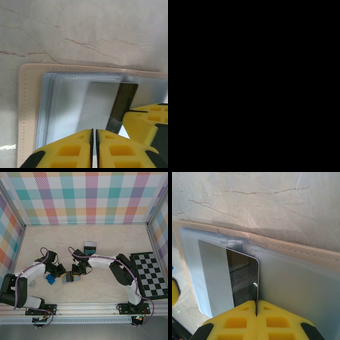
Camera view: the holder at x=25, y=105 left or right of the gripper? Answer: Left
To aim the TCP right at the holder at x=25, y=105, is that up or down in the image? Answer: Up
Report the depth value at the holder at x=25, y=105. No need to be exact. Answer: 4 inches
